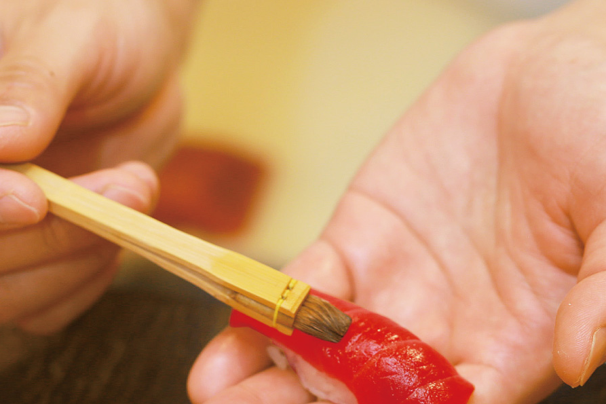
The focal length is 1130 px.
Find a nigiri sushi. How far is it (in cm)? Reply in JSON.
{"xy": [371, 369], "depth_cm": 31.1}
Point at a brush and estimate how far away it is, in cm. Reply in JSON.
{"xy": [133, 231], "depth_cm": 33.5}
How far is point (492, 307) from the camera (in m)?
0.357
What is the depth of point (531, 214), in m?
0.357
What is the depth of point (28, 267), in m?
0.390
